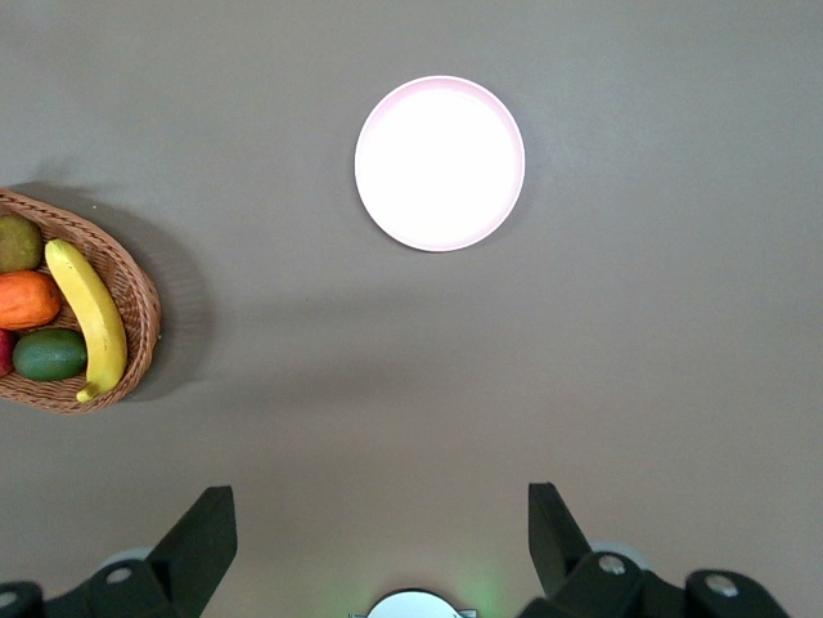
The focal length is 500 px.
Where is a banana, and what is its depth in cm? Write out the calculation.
Location: (81, 286)
Opposite edges: (74, 246), (107, 392)
Span in the image = √((107 − 74)² + (392 − 246)²) = 150 px
Physical span ≈ 17.6 cm
Depth = focal length × physical span ÷ span in the image = 500 × 17.6 ÷ 150 = 58.7 cm
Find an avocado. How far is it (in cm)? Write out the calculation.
Location: (49, 354)
Opposite edges: (50, 328), (50, 380)
Span in the image = 380 − 328 = 52 px
Physical span ≈ 6.2 cm
Depth = focal length × physical span ÷ span in the image = 500 × 6.2 ÷ 52 = 59.6 cm
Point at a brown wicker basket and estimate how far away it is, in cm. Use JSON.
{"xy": [133, 290], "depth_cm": 56.8}
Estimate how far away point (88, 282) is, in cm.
58.5
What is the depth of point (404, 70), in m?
0.58
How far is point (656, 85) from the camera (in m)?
0.57
